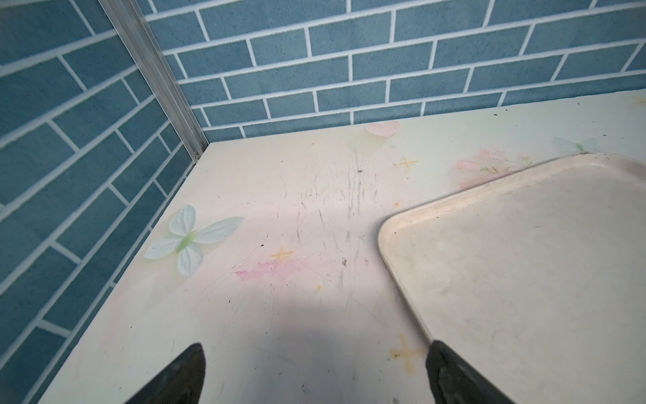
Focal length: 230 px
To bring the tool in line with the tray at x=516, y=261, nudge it right.
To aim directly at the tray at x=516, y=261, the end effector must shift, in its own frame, down.
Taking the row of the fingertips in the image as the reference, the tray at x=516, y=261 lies above it.
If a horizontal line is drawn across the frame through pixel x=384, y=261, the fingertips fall below it.
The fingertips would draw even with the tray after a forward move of 0.091 meters.
